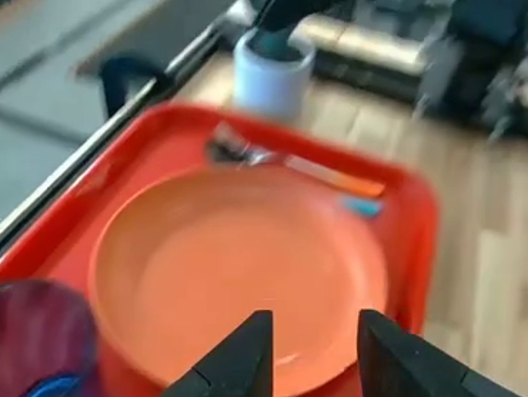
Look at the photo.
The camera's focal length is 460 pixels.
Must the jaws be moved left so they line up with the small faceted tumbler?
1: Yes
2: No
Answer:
1
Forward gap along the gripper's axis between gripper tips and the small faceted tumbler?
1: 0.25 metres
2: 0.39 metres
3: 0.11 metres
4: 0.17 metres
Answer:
4
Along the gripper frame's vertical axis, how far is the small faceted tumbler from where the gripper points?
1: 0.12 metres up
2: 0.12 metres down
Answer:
2
